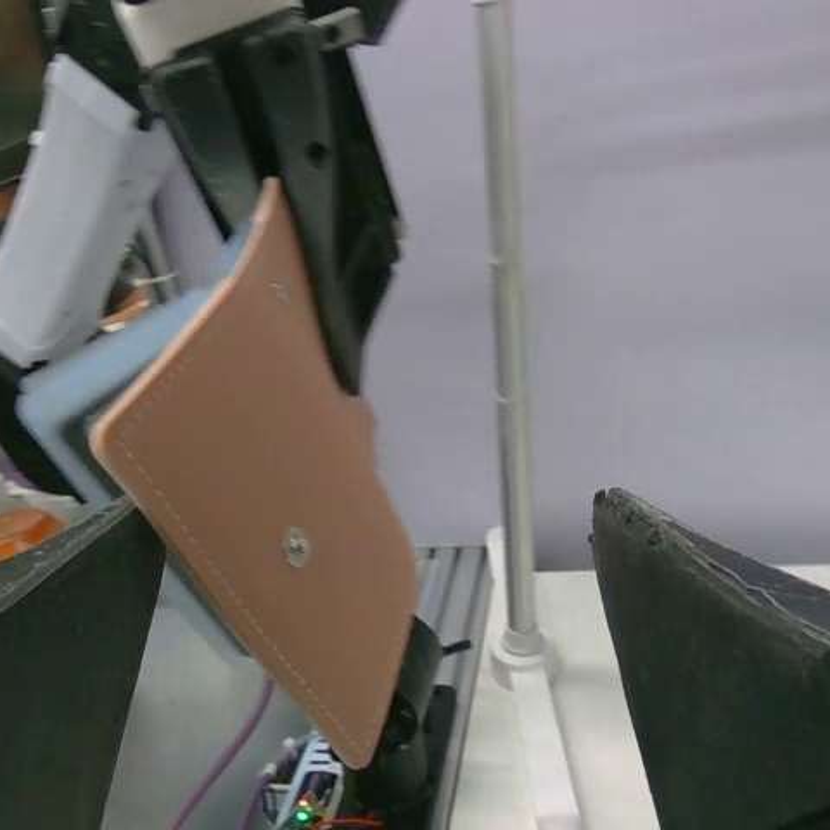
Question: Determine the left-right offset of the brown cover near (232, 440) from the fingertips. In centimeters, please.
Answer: Left by 3.0 cm.

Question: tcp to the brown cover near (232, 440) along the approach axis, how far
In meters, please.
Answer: 0.013 m.

